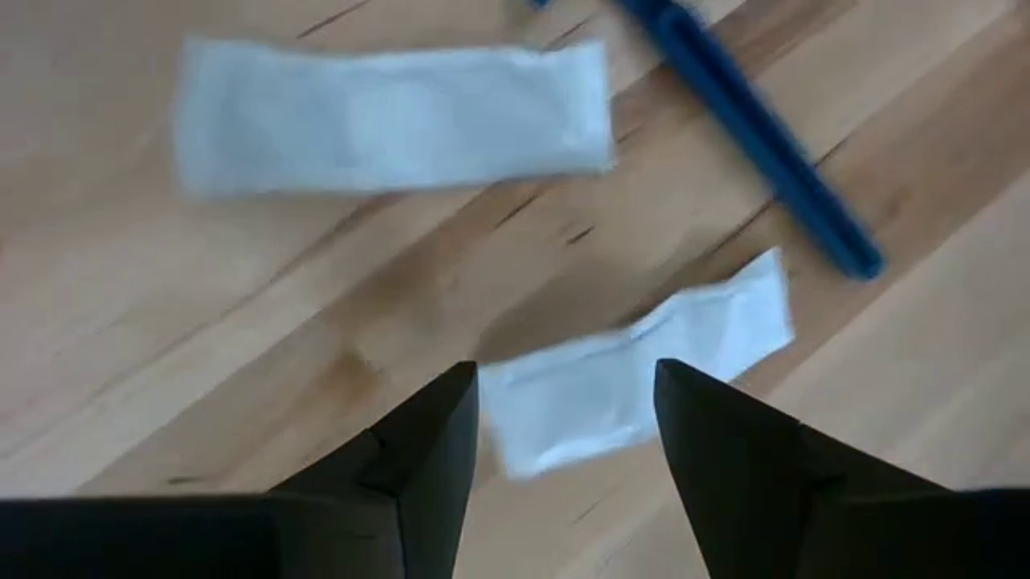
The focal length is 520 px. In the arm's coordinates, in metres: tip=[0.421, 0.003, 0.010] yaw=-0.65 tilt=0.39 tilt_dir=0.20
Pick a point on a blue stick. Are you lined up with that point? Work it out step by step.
Blue stick: at (750, 131)
Going straight down, the gripper lands at: (559, 366)
Offset right in the picture ≈ 0.044 m
Offset up in the picture ≈ 0.054 m
Picture right, in the arm's axes = (cos(yaw), sin(yaw)) = (cos(-0.65), sin(-0.65)) = (0.796, -0.605)
Picture up, in the arm's axes = (-sin(yaw), cos(yaw)) = (0.605, 0.796)
Move = offset right × picture right + offset up × picture up = 0.044 × (0.796, -0.605) + 0.054 × (0.605, 0.796) = (0.068, 0.016) m
Goal = tip + move = (0.421, 0.003) + (0.068, 0.016) = (0.489, 0.019) m
Length of the move = √(0.068² + 0.016²) = 0.070 m
Lined up (within 0.02 m)? 0.070 ≥ 0.02, so no
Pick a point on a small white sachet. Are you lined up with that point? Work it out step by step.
Small white sachet: at (636, 381)
Going straight down, the gripper lands at: (559, 366)
Offset right in the picture ≈ 0.020 m
Offset up in the picture ≈ -0.005 m
Picture right, in the arm's axes = (cos(yaw), sin(yaw)) = (cos(-0.65), sin(-0.65)) = (0.796, -0.605)
Picture up, in the arm's axes = (-sin(yaw), cos(yaw)) = (0.605, 0.796)
Move = offset right × picture right + offset up × picture up = 0.020 × (0.796, -0.605) + (-0.005) × (0.605, 0.796) = (0.013, -0.016) m
Goal = tip + move = (0.421, 0.003) + (0.013, -0.016) = (0.434, -0.013) m
Length of the move = √(0.013² + (-0.016)²) = 0.021 m
Lined up (within 0.02 m)? 0.021 ≥ 0.02, so no
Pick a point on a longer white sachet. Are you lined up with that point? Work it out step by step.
Longer white sachet: at (393, 118)
Going straight down, the gripper lands at: (559, 366)
Offset right in the picture ≈ -0.036 m
Offset up in the picture ≈ 0.053 m
Picture right, in the arm's axes = (cos(yaw), sin(yaw)) = (cos(-0.65), sin(-0.65)) = (0.796, -0.605)
Picture up, in the arm's axes = (-sin(yaw), cos(yaw)) = (0.605, 0.796)
Move = offset right × picture right + offset up × picture up = -0.036 × (0.796, -0.605) + 0.053 × (0.605, 0.796) = (0.003, 0.064) m
Goal = tip + move = (0.421, 0.003) + (0.003, 0.064) = (0.424, 0.067) m
Length of the move = √(0.003² + 0.064²) = 0.064 m
Lined up (within 0.02 m)? 0.064 ≥ 0.02, so no
